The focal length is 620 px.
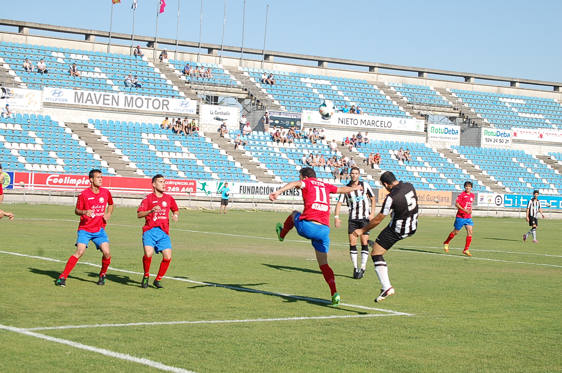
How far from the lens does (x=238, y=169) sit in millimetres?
44781

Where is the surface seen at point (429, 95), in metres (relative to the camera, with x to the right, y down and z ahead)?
(15.17, -9.27, 63.06)

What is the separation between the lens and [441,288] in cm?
1195

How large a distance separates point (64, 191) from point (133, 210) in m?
4.71

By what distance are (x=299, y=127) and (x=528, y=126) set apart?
2578 cm

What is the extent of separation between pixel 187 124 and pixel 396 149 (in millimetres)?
18922

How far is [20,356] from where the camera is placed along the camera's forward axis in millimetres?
6184

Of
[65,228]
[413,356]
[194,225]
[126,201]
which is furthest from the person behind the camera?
[126,201]

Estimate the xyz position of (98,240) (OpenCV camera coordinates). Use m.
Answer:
(-3.25, 0.97, 11.01)

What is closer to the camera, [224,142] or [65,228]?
[65,228]

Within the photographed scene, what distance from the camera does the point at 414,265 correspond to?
51.7ft

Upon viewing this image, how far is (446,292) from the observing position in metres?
11.5

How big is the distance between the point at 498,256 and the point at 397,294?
8873 millimetres

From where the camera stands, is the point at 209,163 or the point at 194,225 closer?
the point at 194,225

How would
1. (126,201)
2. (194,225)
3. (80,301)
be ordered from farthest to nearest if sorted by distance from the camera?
(126,201) → (194,225) → (80,301)

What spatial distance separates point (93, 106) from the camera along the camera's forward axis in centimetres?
4553

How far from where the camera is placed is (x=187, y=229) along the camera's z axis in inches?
975

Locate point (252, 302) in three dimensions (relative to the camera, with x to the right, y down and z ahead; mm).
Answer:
(-459, 1840, 9812)

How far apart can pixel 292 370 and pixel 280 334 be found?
147 centimetres

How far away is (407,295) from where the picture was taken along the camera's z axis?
1091 cm

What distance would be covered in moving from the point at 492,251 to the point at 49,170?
27964 mm

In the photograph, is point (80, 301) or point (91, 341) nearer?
point (91, 341)

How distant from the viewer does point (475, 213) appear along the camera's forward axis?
47719mm
